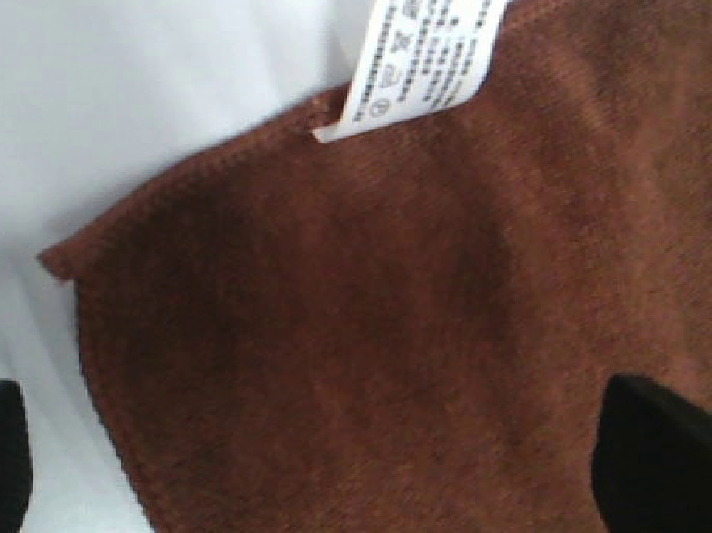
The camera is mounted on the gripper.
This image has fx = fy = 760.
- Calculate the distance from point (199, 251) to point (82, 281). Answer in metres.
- 0.019 metres
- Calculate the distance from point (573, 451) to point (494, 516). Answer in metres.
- 0.022 metres
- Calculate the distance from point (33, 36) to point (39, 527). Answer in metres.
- 0.078 metres
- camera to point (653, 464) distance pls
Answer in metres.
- 0.108 metres
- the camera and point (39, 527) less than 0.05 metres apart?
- no
